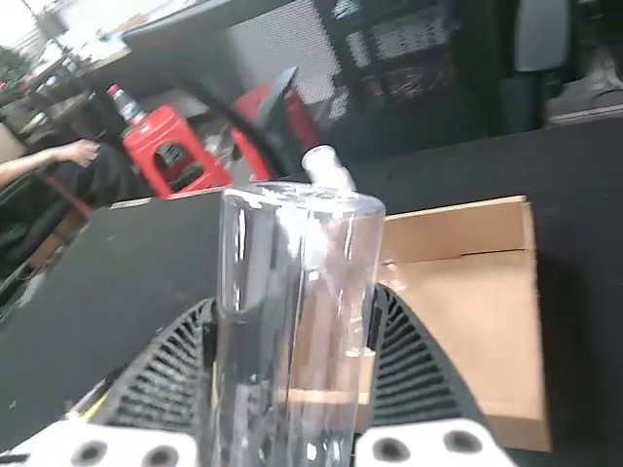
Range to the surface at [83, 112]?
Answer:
Looks like 219.0 cm.
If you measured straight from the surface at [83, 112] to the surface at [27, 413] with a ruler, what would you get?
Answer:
205.2 cm
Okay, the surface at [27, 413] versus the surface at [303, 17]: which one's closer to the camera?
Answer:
The nearer one is the surface at [27, 413].
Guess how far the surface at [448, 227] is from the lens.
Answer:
Depth: 33.4 cm.
